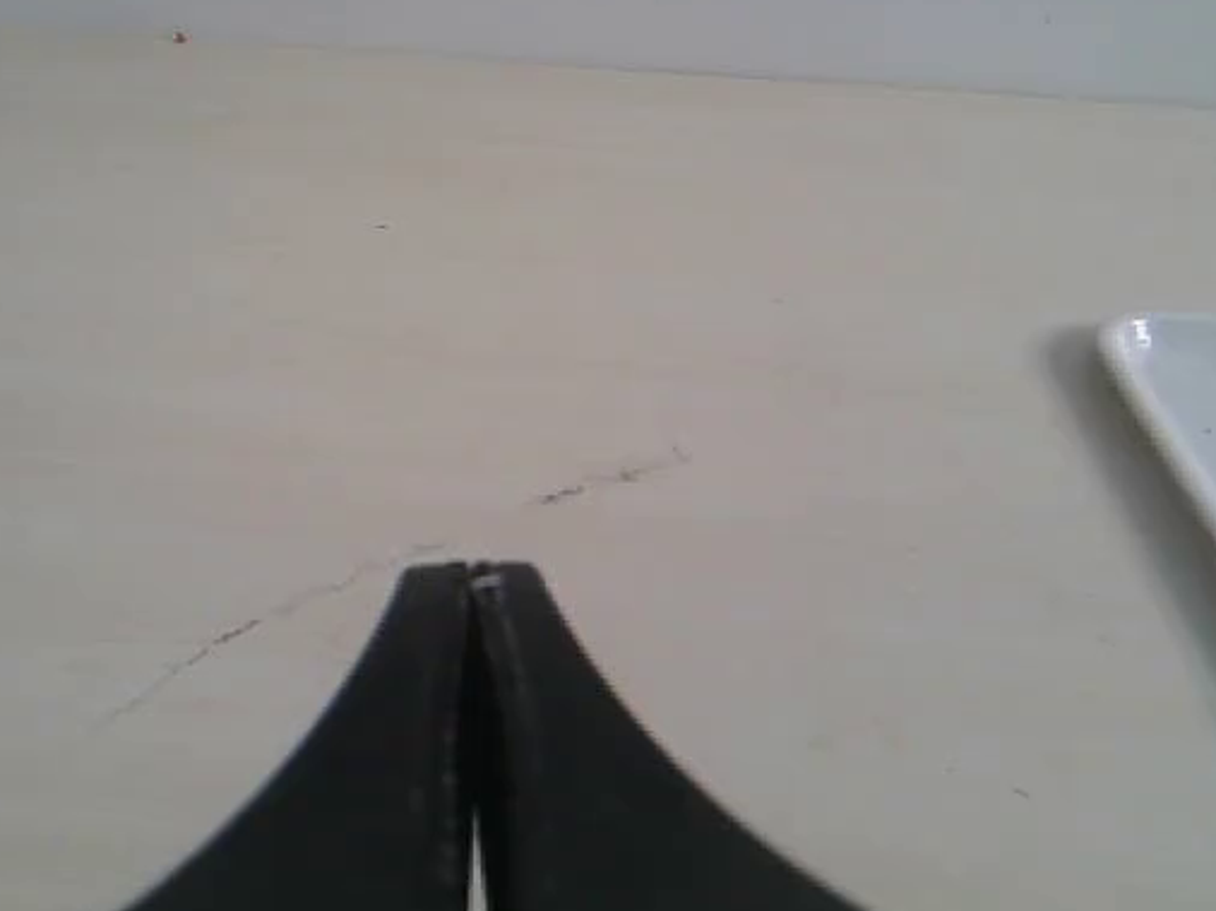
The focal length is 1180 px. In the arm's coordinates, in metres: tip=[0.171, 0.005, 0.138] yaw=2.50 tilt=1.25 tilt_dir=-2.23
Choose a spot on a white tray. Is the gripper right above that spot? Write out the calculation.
White tray: pixel (1169, 359)
Spot straight below the gripper: below the picture
Gap right in the picture ≈ 0.268 m
Gap up in the picture ≈ 0.260 m
Picture right, in the arm's axes = (cos(yaw), sin(yaw)) = (cos(2.50), sin(2.50)) = (-0.801, 0.598)
Picture up, in the arm's axes = (-sin(yaw), cos(yaw)) = (-0.598, -0.801)
Move = gap right · picture right + gap up · picture up = 0.268 · (-0.801, 0.598) + 0.260 · (-0.598, -0.801) = (-0.370, -0.048) m
New position = tip + move = (0.171, 0.005) + (-0.370, -0.048) = (-0.199, -0.043) m
Length of the move = √((-0.370)² + (-0.048)²) = 0.373 m
Lined up (within 0.02 m)? 0.373 ≥ 0.02, so no
